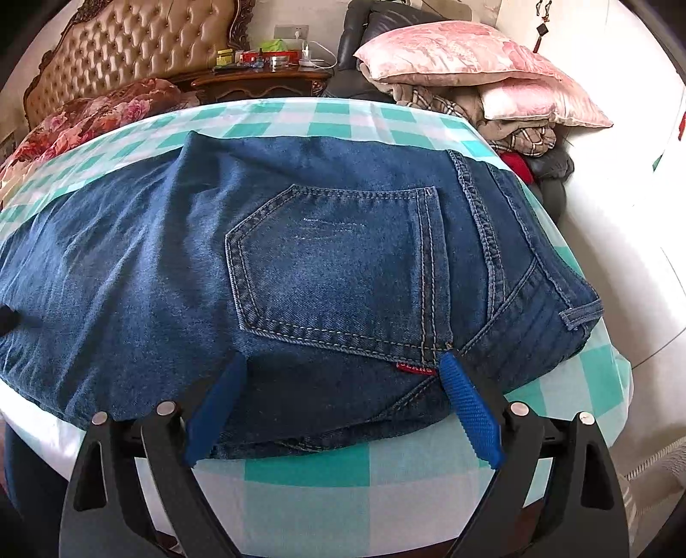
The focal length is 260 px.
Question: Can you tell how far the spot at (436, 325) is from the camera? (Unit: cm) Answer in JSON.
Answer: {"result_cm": 12.2}

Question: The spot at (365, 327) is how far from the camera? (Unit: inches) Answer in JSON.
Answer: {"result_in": 4.7}

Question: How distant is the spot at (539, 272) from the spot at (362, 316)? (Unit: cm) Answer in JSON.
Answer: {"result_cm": 12.4}

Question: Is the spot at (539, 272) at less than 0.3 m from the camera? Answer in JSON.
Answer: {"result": true}

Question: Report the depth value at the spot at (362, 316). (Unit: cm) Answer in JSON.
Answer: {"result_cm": 12.2}

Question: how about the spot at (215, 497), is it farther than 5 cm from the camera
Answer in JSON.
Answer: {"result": true}

